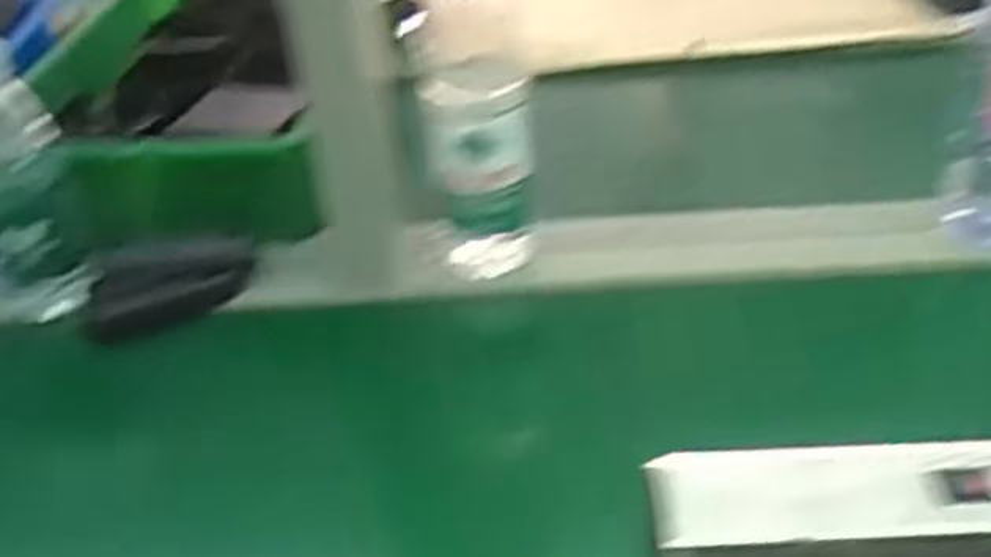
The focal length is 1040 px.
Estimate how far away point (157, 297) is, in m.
0.71
